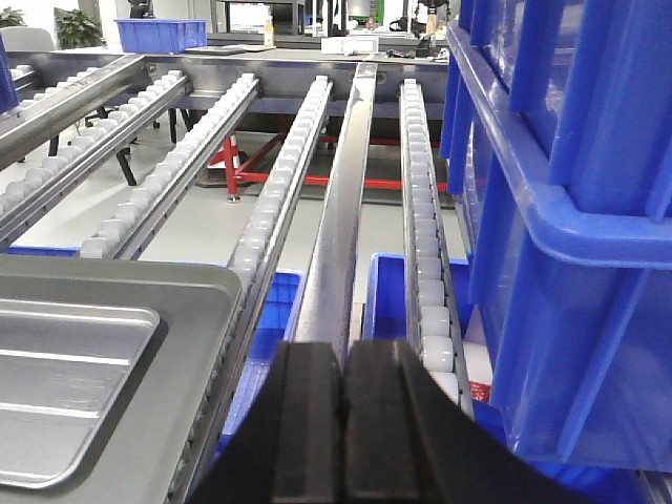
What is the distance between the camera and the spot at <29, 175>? about 65.3 cm
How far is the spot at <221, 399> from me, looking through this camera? about 35.5 cm
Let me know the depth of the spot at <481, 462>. about 7.1 cm
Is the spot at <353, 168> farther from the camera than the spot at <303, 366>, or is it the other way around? the spot at <353, 168>
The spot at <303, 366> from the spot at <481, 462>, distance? about 3.9 cm
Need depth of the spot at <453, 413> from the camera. about 8.3 cm
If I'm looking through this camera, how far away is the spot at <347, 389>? about 9.4 cm
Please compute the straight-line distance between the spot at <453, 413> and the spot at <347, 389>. about 2.0 cm
